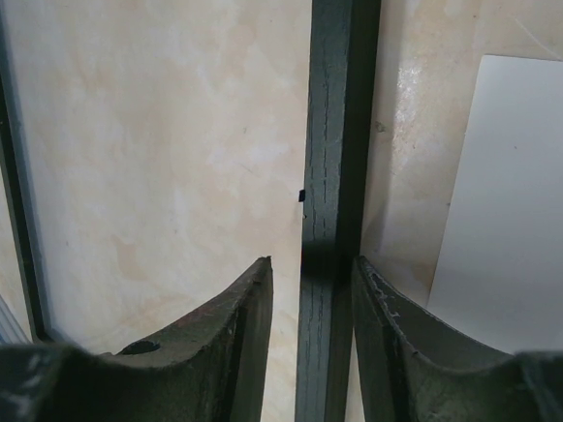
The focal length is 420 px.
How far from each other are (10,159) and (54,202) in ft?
0.247

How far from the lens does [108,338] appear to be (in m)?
0.326

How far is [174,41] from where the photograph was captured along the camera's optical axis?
19.5 cm

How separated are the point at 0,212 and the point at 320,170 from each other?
1.379 feet

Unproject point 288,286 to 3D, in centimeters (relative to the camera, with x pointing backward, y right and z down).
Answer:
(-17.8, 0.3, 3.2)

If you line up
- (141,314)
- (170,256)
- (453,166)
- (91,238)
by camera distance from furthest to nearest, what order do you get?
(91,238) > (141,314) > (170,256) > (453,166)

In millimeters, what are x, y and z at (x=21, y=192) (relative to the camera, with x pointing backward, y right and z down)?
(-383, -223, -16)

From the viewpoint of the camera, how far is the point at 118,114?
9.59 inches

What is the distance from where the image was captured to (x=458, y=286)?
4.89 inches

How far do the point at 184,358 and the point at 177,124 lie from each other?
6.25 inches

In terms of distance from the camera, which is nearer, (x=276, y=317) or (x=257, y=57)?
(x=257, y=57)

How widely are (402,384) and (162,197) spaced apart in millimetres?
191

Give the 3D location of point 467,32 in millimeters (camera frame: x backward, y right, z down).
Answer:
(-107, 50, -48)

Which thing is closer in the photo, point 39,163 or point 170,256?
point 170,256

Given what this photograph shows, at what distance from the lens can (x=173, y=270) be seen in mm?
239

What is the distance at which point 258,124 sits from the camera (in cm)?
16.9

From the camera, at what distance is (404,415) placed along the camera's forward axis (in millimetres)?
60

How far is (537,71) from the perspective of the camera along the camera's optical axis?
0.098m

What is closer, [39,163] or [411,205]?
[411,205]

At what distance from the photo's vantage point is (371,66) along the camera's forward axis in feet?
0.422

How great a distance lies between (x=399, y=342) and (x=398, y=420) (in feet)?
0.047

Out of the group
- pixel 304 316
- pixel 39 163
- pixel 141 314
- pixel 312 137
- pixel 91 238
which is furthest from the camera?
pixel 39 163

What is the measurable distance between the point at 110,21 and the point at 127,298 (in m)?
0.170
